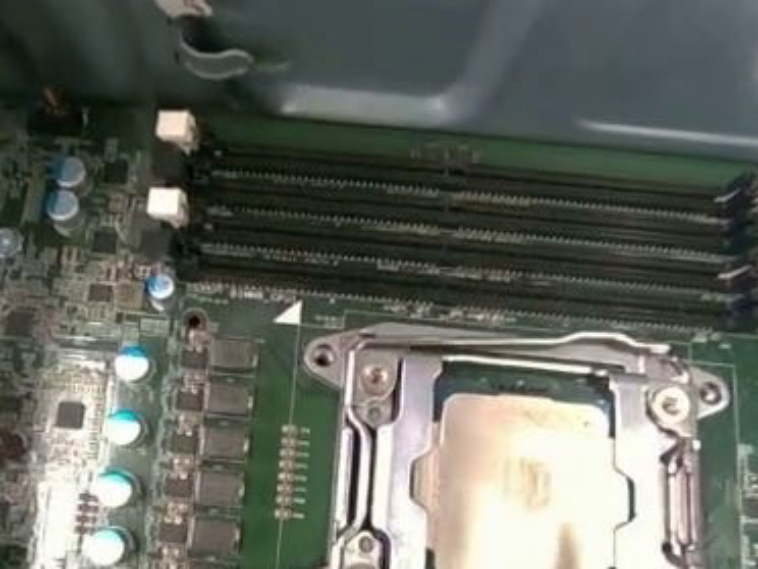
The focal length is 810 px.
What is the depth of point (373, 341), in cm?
19.4
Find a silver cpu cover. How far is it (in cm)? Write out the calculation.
Pixel: (510, 492)
Edge pixels: (337, 493), (700, 507)
Size in pixels = √((700 − 337)² + (507 − 493)²) = 363 px
True size ≈ 8.2 cm
Depth = focal length × true size ÷ size in pixels = 810 × 8.2 ÷ 363 = 18.3 cm
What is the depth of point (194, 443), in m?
0.19
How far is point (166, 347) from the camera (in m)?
0.20
